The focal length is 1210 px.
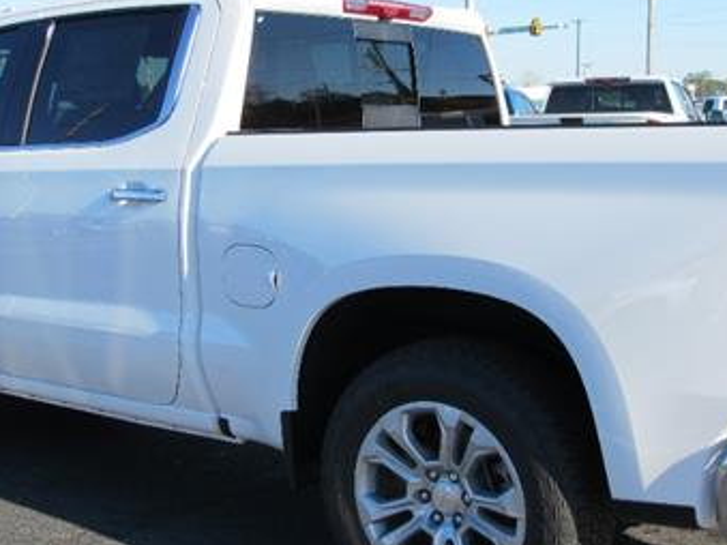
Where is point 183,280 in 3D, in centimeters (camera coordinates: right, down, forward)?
(-59, 2, 396)

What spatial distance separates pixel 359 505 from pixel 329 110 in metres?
1.52

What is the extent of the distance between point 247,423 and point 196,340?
32cm

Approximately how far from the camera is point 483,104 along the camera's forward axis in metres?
5.42

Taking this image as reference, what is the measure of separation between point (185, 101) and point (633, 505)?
1982mm

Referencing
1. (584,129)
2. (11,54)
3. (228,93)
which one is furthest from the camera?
(11,54)

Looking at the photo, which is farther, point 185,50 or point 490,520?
point 185,50

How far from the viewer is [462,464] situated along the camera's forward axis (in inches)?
136

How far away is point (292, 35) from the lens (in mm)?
4314

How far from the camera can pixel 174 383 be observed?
4082mm

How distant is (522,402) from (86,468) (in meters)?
2.69

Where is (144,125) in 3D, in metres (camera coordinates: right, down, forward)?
(-0.76, -0.51, 4.18)

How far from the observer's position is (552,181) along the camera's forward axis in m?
3.16

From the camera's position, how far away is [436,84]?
16.6ft

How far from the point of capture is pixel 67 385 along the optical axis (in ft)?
14.8

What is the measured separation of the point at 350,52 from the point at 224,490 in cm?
186

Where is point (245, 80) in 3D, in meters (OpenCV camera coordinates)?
(-0.40, -0.65, 4.10)

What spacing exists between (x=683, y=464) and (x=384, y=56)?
231 centimetres

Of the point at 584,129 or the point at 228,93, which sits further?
the point at 228,93

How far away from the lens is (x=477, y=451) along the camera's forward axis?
3.40m

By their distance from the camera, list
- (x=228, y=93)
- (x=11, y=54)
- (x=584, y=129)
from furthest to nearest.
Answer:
1. (x=11, y=54)
2. (x=228, y=93)
3. (x=584, y=129)

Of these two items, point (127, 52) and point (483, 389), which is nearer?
point (483, 389)

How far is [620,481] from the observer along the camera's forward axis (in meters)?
3.14
